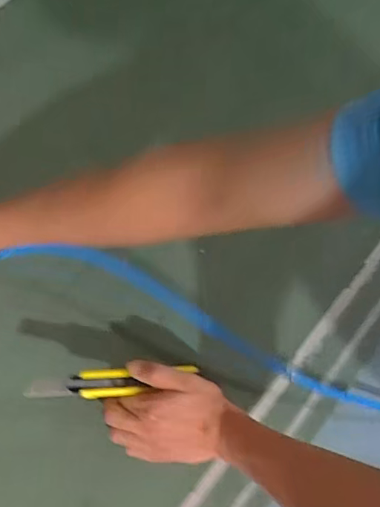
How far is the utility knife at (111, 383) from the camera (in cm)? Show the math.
Opposite edges: (33, 382), (196, 373)
Real size across the view: about 17.2 cm
Size in the image = sqrt((196 - 33)^2 + (382 - 373)^2) = 163 px
Focal length: about 480 px
Distance = focal length * real size / size in the image = 480 * 17.2 / 163 = 50.7 cm
